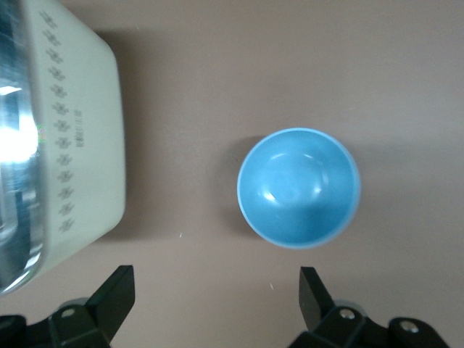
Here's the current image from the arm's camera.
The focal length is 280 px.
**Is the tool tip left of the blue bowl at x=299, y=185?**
yes

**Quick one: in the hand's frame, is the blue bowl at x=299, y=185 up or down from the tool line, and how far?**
up by 3.5 cm

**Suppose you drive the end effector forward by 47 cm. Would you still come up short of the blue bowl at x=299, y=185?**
no

